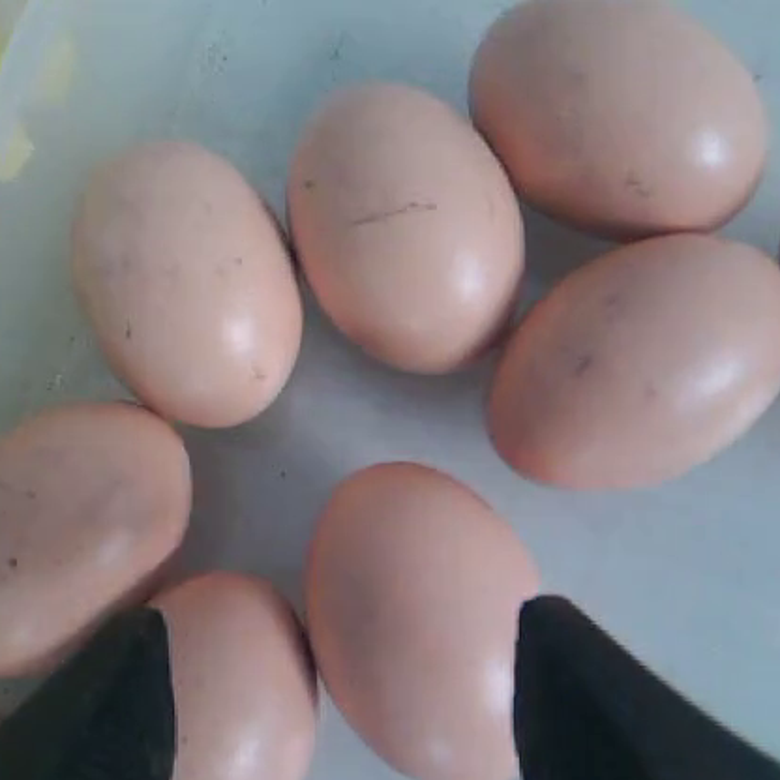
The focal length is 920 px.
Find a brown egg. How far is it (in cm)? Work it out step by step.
Position in the image: (404, 210)
Opposite edges: (405, 87), (405, 368)
Apparent size = 368 − 87 = 281 px
True size ≈ 5.4 cm
Depth = focal length × true size ÷ apparent size = 920 × 5.4 ÷ 281 = 17.7 cm
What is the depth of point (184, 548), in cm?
20.1
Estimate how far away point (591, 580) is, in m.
0.195
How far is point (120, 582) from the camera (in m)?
0.164
